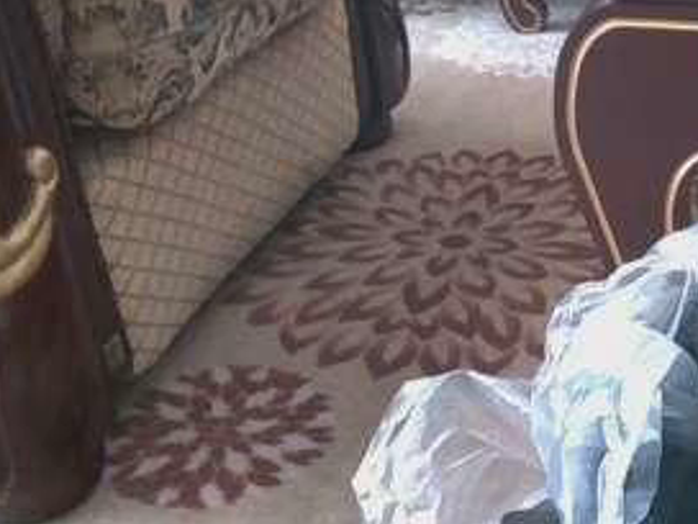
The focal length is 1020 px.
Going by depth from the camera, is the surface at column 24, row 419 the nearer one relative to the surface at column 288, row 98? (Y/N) Y
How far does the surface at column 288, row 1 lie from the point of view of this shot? around 42.2 inches
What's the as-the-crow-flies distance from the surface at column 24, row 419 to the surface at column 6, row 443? around 0.8 inches
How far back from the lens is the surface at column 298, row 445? around 36.7 inches
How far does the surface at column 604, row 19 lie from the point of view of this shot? around 26.3 inches
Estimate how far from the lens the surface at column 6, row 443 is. around 31.9 inches
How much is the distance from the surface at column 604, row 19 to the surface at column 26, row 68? around 16.4 inches
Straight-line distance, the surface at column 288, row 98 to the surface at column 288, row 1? around 5.8 inches
